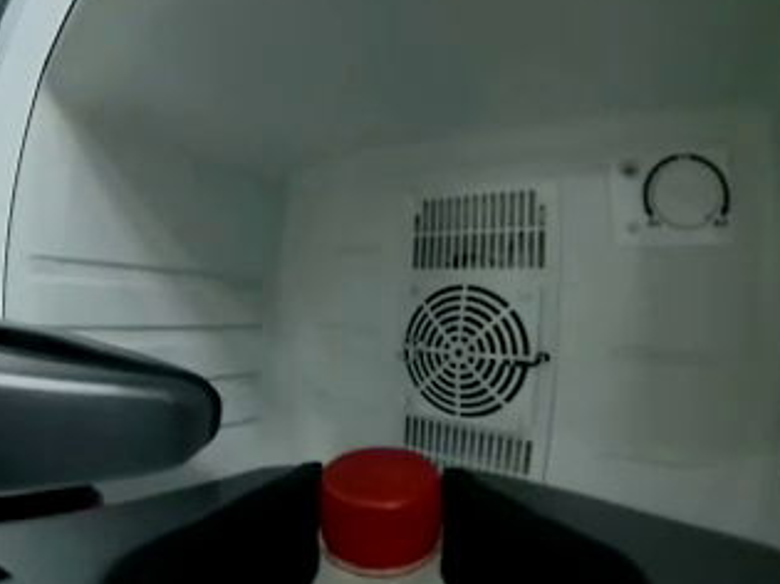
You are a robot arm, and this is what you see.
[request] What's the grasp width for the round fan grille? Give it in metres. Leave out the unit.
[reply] 0.082
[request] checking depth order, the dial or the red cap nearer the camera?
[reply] red cap
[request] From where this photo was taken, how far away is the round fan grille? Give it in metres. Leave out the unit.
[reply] 0.215
